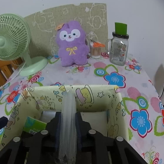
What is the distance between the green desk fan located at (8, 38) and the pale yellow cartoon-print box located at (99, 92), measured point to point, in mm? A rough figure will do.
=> Straight line: 342 millimetres.
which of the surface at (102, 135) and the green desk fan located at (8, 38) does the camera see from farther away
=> The green desk fan located at (8, 38) sits farther back.
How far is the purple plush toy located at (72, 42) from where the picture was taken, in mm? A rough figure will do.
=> The purple plush toy located at (72, 42) sits about 352 millimetres away.
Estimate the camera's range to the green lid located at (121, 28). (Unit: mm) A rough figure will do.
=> Around 286 millimetres.
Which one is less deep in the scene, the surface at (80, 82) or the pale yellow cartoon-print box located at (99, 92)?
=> The pale yellow cartoon-print box located at (99, 92) sits closer.
